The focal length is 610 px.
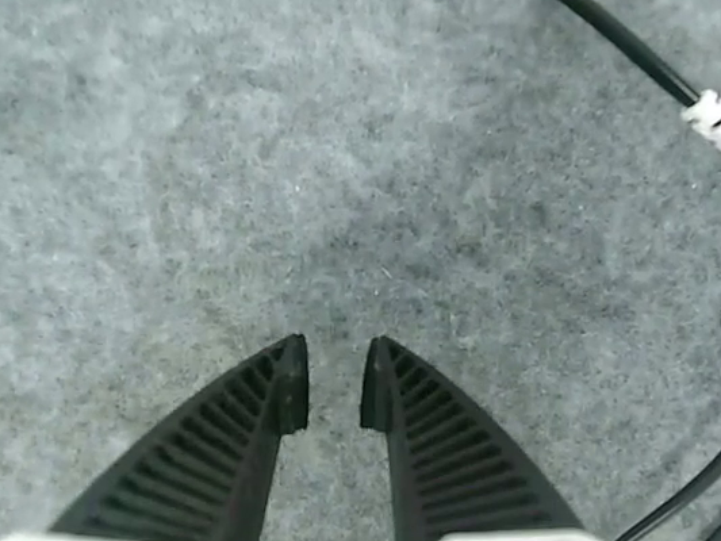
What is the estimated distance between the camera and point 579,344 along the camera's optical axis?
0.528 feet

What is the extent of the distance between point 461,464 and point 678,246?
101 millimetres

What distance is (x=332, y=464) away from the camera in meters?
0.153

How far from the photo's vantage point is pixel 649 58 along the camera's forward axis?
157 millimetres

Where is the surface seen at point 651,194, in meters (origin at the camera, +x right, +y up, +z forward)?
(0.075, 0.020, 0.161)

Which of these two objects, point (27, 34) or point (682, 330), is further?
point (682, 330)

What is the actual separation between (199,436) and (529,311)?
9.2cm

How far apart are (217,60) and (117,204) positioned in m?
0.041

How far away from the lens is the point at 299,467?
152 millimetres

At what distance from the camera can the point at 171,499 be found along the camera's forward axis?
87 mm

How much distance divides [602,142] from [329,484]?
0.110 meters

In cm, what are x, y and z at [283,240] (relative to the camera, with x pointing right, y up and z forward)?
(-1.9, 0.7, 14.8)

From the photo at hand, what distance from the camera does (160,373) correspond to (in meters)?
0.146

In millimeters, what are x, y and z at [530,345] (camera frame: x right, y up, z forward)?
(43, -19, 159)

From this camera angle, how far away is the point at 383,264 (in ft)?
0.499

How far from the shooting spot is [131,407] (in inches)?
5.71

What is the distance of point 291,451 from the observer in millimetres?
151

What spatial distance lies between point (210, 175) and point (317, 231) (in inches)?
1.14
